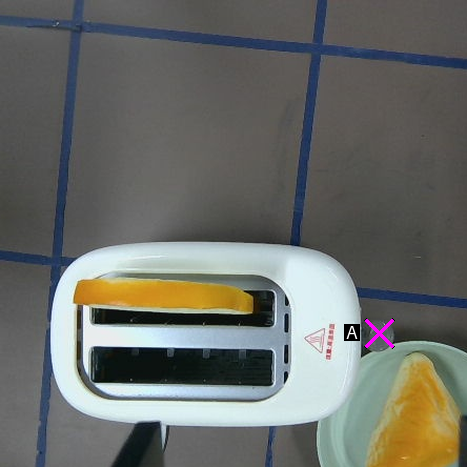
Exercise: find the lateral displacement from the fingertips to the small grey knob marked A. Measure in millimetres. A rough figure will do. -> 68 to the right
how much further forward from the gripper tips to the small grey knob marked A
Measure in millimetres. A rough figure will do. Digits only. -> 204
